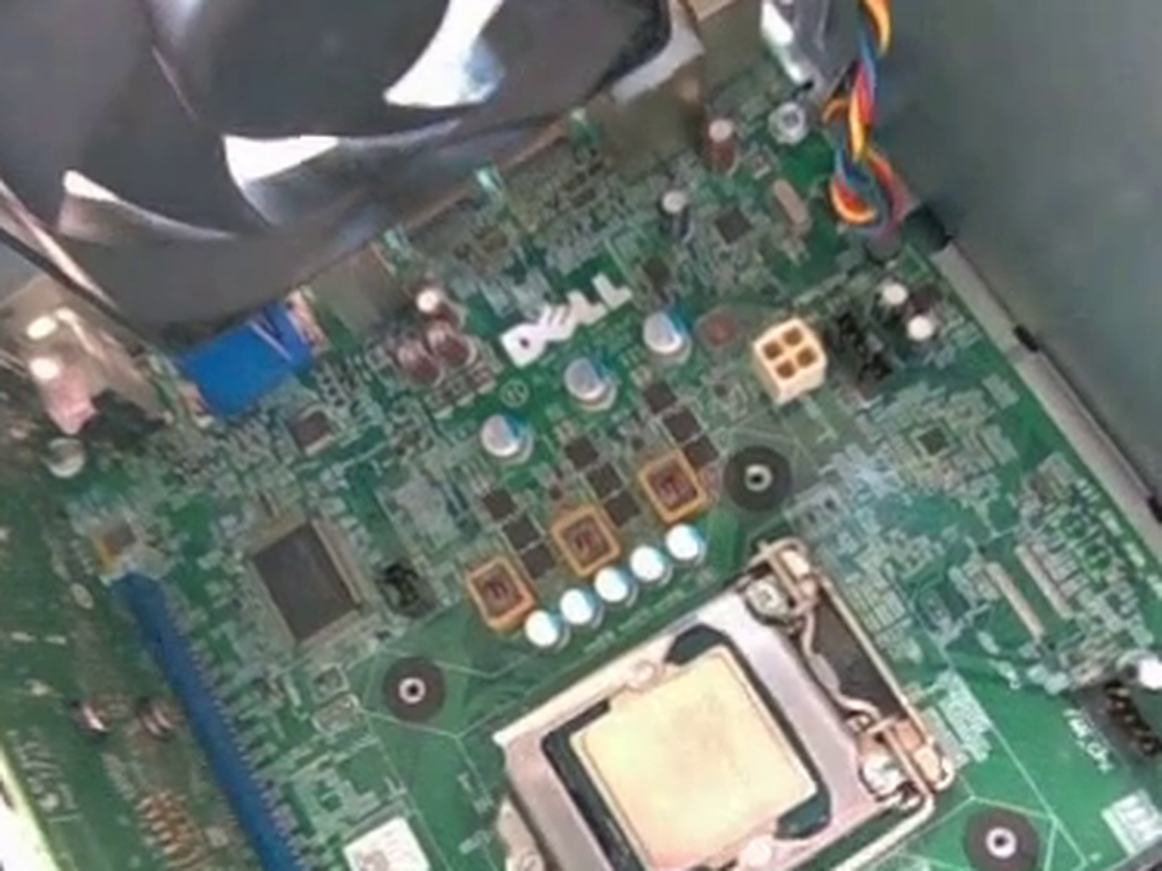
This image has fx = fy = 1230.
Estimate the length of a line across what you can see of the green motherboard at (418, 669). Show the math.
Actual size: about 19.1 cm
Edge pixels: (3, 780), (1102, 488)
Size in the image = sqrt((1102 - 3)^2 + (780 - 488)^2) = 1137 px
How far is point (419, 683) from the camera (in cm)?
23.6
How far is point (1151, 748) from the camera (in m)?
0.203
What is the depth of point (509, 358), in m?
0.247
